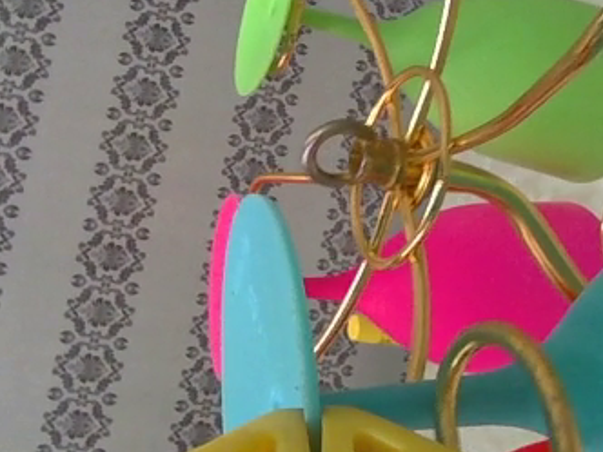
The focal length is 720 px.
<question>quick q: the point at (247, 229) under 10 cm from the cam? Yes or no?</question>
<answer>no</answer>
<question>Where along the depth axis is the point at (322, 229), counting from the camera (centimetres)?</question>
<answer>84.2 cm</answer>
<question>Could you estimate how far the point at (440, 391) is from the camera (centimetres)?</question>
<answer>12.7 cm</answer>
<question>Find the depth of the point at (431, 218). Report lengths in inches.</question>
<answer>7.4 in</answer>
